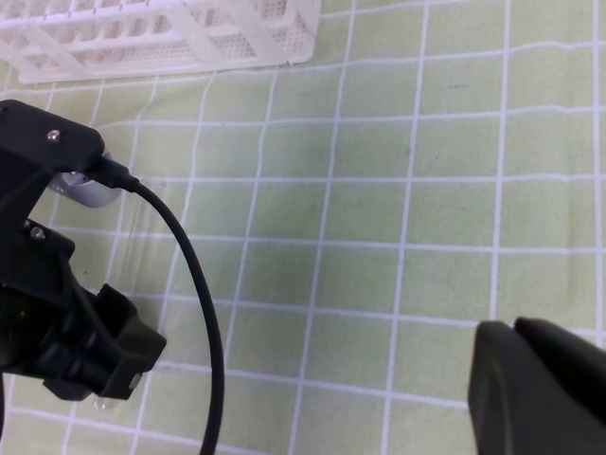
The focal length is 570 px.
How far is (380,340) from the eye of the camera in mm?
303

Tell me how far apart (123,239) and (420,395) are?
0.212 m

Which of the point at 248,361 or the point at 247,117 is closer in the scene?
the point at 248,361

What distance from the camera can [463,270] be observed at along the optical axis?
30.0 centimetres

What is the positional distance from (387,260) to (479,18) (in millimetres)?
155

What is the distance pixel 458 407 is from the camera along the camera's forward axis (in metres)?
0.280

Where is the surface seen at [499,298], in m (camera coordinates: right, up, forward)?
(0.103, -0.027, 0.290)

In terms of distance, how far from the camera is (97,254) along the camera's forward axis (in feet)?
1.254

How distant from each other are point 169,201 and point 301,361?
0.460 ft

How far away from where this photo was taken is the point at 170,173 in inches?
15.11

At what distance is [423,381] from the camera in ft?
0.949

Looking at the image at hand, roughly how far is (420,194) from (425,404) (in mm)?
112

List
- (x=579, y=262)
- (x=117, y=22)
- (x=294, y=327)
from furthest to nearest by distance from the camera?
(x=117, y=22)
(x=294, y=327)
(x=579, y=262)

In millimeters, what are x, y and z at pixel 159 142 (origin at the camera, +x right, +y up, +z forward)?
(-91, 69, 395)

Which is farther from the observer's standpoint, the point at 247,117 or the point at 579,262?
the point at 247,117

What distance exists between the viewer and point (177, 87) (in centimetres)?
40.5

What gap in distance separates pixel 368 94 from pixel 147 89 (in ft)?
0.537

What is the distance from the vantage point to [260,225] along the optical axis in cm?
35.0

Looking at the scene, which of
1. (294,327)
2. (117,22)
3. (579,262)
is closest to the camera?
(579,262)

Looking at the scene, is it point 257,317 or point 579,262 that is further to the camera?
point 257,317

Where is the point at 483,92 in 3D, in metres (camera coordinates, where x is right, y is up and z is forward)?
(0.107, 0.085, 0.327)

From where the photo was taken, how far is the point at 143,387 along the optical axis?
0.340 m

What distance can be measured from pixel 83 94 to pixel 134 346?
0.734 ft
